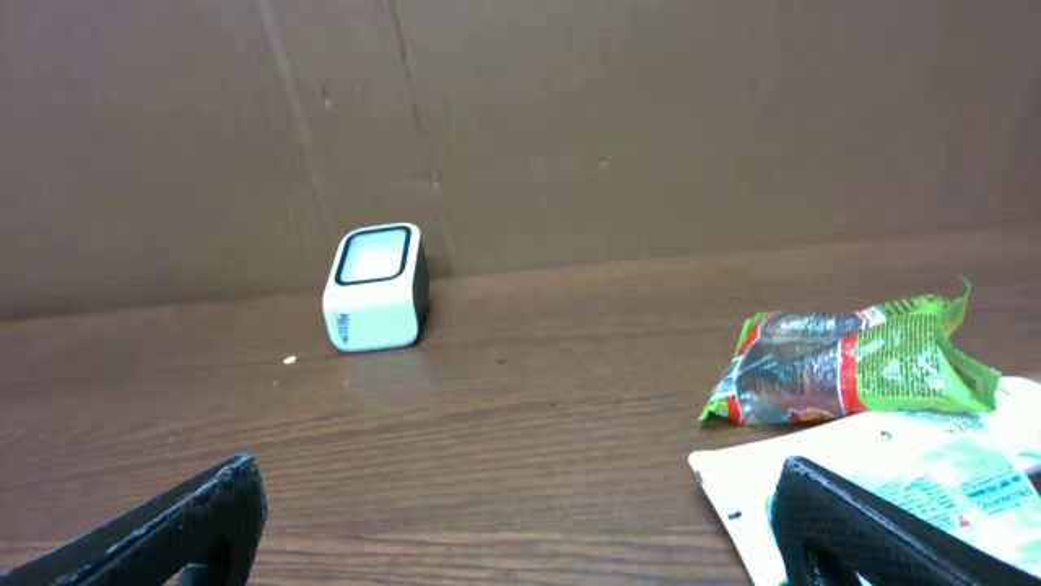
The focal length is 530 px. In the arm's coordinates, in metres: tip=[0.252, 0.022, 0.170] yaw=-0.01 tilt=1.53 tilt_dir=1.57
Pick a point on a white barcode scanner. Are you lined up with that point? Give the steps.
White barcode scanner: pixel (378, 287)
Where the gripper would land if lowered straight down: below the picture
Error right in the picture: about -0.155 m
Error up in the picture: about 0.379 m
Picture right, in the arm's axes = (cos(yaw), sin(yaw)) = (cos(-0.01), sin(-0.01)) = (1.000, -0.010)
Picture up, in the arm's axes = (-sin(yaw), cos(yaw)) = (0.010, 1.000)
Move = error right * picture right + error up * picture up = -0.155 * (1.000, -0.010) + 0.379 * (0.010, 1.000) = (-0.151, 0.381) m
New position = tip + move = (0.252, 0.022) + (-0.151, 0.381) = (0.101, 0.403) m
Distance to move = sqrt((-0.151)^2 + 0.381^2) = 0.410 m
Lined up (within 0.02 m)? 0.410 >= 0.02, so no
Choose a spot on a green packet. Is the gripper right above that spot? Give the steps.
Green packet: pixel (822, 365)
Where the gripper would land if lowered straight down: below the picture
Error right in the picture: about 0.167 m
Error up in the picture: about 0.198 m
Picture right, in the arm's axes = (cos(yaw), sin(yaw)) = (cos(-0.01), sin(-0.01)) = (1.000, -0.010)
Picture up, in the arm's axes = (-sin(yaw), cos(yaw)) = (0.010, 1.000)
Move = error right * picture right + error up * picture up = 0.167 * (1.000, -0.010) + 0.198 * (0.010, 1.000) = (0.169, 0.196) m
New position = tip + move = (0.252, 0.022) + (0.169, 0.196) = (0.421, 0.218) m
Distance to move = sqrt(0.169^2 + 0.196^2) = 0.259 m
Lined up (within 0.02 m)? 0.259 >= 0.02, so no
